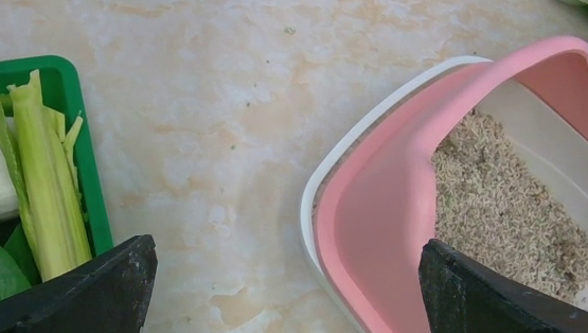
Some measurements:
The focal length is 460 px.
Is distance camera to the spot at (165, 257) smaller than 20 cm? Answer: nope
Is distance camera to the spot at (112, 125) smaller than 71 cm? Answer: yep
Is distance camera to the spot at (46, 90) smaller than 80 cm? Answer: yep
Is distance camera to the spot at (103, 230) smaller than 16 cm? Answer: nope
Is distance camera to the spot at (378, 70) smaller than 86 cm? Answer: yep
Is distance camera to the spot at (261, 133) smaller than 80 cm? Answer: yep
